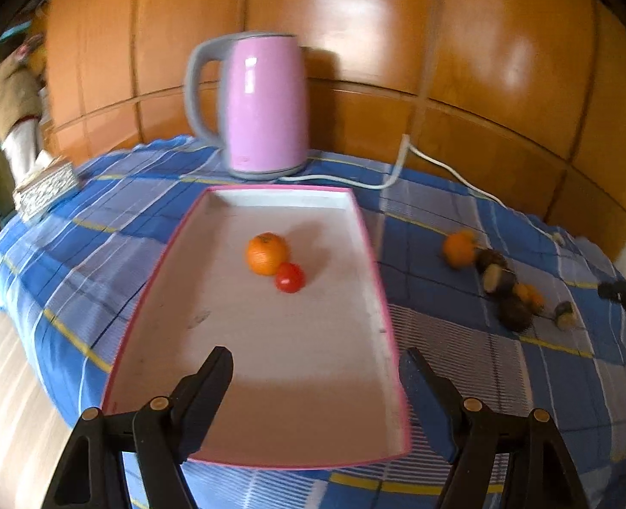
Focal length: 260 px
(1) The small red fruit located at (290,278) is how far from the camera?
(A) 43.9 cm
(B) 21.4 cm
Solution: B
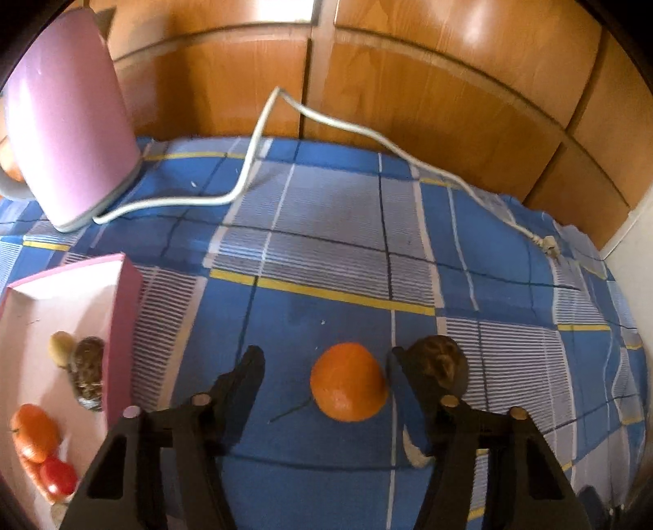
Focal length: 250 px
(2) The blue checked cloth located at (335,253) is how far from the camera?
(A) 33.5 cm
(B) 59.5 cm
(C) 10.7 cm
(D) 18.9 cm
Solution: D
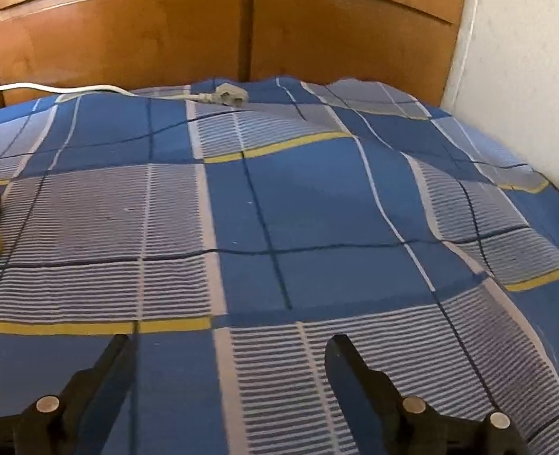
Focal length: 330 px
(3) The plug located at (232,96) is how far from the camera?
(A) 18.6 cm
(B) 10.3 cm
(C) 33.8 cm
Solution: C
